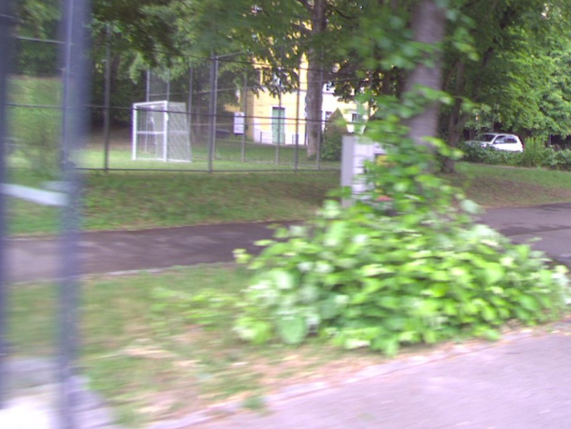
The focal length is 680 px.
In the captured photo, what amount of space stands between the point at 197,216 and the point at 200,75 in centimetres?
2890

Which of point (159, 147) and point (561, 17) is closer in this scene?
point (561, 17)

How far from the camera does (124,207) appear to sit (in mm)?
11144

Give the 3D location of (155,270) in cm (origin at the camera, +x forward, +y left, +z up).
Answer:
(738, 132, -54)

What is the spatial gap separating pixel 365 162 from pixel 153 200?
6.74 m

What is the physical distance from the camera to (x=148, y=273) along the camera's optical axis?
23.0 feet

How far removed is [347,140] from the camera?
132 ft

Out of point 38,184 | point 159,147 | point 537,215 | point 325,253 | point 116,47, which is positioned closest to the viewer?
point 325,253

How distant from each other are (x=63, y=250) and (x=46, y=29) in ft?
21.7

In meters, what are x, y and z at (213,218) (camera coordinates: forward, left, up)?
(11.25, 1.11, -0.05)

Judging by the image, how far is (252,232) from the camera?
9980mm

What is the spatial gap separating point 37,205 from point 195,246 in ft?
10.9

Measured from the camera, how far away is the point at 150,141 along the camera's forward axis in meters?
27.0

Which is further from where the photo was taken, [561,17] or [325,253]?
[561,17]

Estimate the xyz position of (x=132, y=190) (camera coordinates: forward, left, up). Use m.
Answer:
(11.99, 2.53, 0.42)

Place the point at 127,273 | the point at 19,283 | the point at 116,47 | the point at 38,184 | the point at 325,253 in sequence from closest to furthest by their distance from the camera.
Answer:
the point at 325,253, the point at 19,283, the point at 127,273, the point at 38,184, the point at 116,47

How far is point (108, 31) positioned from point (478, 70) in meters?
9.86

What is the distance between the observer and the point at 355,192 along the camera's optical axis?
603cm

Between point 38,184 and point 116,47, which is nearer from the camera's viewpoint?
point 38,184

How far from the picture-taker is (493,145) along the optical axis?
1293 inches

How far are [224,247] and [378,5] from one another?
4.05 m

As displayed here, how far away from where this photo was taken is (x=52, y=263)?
768 cm

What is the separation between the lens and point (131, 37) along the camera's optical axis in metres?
14.6
